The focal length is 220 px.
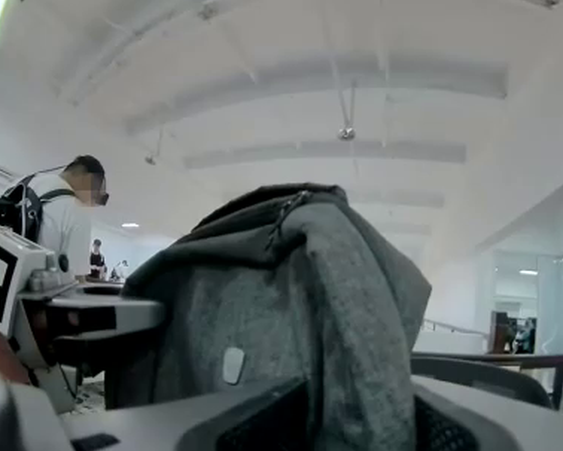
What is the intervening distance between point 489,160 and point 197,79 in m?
3.868

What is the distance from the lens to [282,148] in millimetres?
4080

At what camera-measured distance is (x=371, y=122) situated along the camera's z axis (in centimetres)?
290.6

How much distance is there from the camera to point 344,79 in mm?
2309

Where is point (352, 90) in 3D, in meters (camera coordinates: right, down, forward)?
(0.698, -1.546, 2.316)

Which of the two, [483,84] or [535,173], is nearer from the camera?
[535,173]

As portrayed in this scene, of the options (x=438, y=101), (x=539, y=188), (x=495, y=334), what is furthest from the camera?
(x=438, y=101)

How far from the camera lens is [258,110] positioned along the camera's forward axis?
3.280m

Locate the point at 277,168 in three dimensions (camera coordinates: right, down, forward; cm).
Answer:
(-9.3, -111.1, 455.9)

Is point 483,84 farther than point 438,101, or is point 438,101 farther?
point 438,101

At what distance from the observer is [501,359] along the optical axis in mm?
609

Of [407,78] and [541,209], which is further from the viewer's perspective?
[407,78]

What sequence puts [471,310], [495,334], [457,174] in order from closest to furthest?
[495,334]
[471,310]
[457,174]

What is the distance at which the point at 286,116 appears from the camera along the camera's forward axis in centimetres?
328.7

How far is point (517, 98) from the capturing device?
133.2 cm

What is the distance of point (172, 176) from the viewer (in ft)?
17.607

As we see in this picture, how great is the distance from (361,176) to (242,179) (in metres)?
2.633

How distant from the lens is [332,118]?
3.076m

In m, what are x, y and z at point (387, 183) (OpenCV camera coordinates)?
(2.048, -0.887, 4.134)

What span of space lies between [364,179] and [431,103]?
2.090m

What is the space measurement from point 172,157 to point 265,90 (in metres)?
3.080

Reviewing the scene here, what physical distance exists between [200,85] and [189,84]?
0.151 meters

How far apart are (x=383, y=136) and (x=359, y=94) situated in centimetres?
78.4
